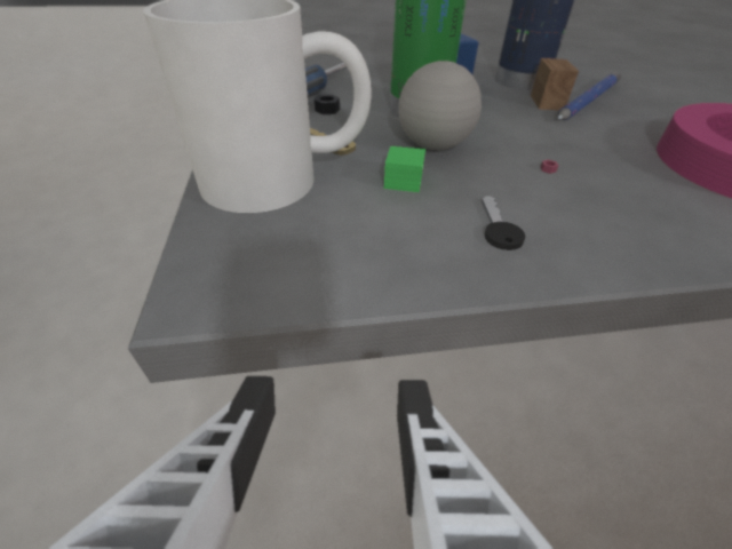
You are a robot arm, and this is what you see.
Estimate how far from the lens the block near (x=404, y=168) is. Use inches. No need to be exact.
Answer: 9
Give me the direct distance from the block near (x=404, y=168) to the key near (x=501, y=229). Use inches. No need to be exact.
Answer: 3
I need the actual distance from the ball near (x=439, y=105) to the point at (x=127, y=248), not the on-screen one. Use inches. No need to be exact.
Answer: 46
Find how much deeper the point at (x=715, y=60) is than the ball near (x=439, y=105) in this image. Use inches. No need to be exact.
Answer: 9
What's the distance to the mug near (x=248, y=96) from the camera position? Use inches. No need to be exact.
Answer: 7
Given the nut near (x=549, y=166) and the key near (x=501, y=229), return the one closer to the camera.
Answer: key
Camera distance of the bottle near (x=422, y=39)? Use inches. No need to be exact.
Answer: 11
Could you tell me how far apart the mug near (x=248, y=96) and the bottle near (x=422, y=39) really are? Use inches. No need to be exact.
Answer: 7
